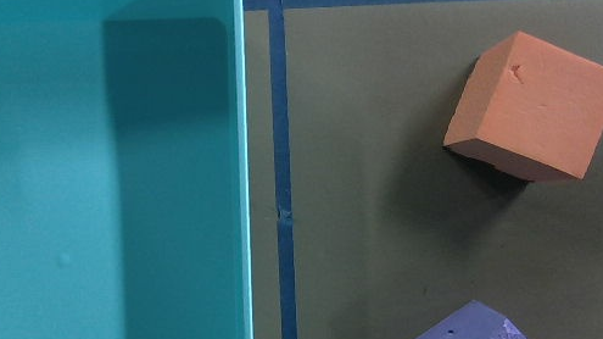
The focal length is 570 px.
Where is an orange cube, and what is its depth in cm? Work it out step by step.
Location: (535, 107)
Edges: (466, 82), (599, 137)
Span in the image = √((599 − 466)² + (137 − 82)²) = 144 px
Real span ≈ 8.0 cm
Depth = focal length × real span ÷ span in the image = 570 × 8.0 ÷ 144 = 31.7 cm
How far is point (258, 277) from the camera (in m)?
0.36
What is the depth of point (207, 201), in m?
0.36
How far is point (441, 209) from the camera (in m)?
0.36
